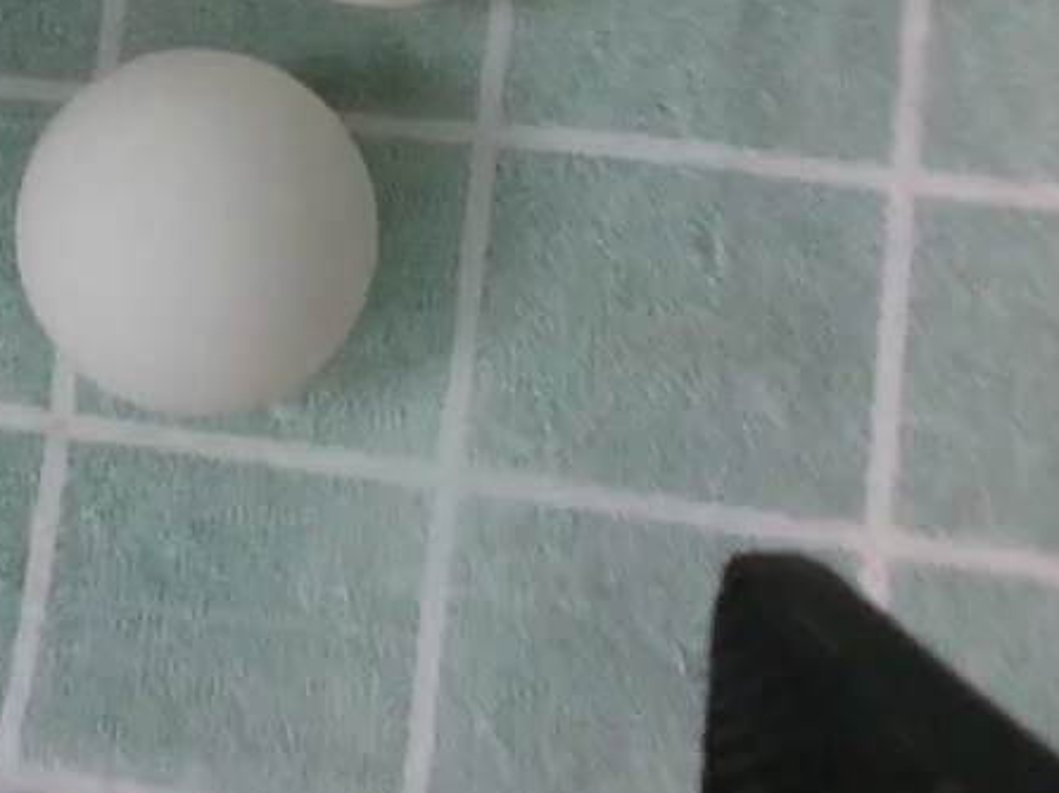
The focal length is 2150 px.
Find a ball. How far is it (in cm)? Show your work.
Location: (198, 229)
Endpoints: (197, 51), (197, 414)
Apparent size = 414 - 51 = 363 px
Actual size: about 4.0 cm
Distance = focal length * actual size / apparent size = 2150 * 4.0 / 363 = 23.7 cm
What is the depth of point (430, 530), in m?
0.253
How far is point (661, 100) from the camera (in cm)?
25.7
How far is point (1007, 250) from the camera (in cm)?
24.7
